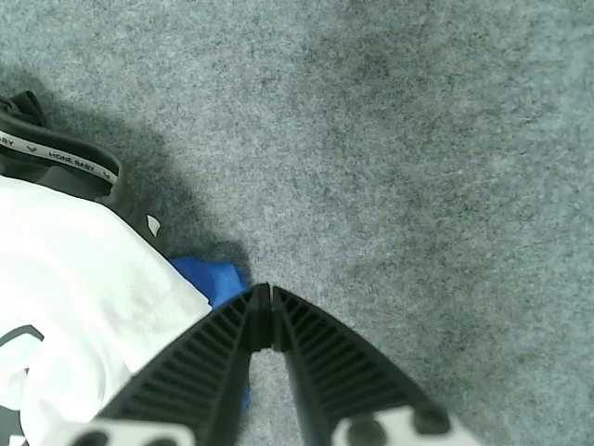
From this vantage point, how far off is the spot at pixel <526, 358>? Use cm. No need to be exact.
Around 26cm
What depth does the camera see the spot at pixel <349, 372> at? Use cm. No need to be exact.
Around 9cm
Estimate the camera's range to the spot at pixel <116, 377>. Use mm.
Around 177mm
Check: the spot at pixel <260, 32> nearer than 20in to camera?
Yes
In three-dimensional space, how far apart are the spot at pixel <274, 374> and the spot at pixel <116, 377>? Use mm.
Around 112mm
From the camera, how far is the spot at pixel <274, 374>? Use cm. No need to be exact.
Around 27cm
